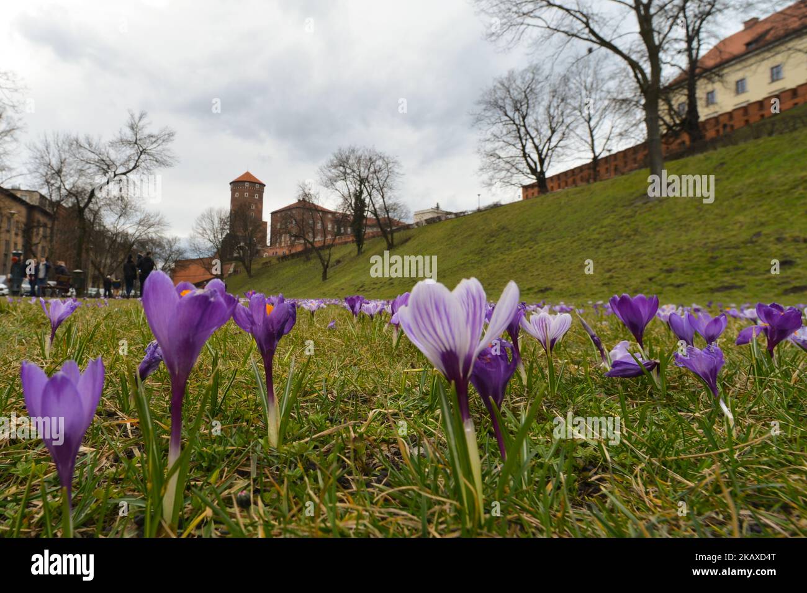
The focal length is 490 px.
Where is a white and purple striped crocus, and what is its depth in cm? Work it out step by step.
Position in the image: (456, 338)
Endpoints: (443, 285), (480, 504)
Size in the image = √((480 − 443)² + (504 − 285)²) = 222 px
Real size ≈ 10.0 cm
Distance from the camera = focal length × real size ÷ size in the image = 490 × 10.0 ÷ 222 = 22.1 cm
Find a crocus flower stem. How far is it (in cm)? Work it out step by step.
Position in the image: (174, 448)
Endpoints: (169, 523), (180, 380)
Size in the image = √((180 − 169)² + (523 − 380)²) = 143 px
Real size ≈ 6.5 cm
Distance from the camera = focal length × real size ÷ size in the image = 490 × 6.5 ÷ 143 = 22.3 cm
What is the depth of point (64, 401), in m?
0.21
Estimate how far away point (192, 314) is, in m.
0.22
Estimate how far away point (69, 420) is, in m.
0.21
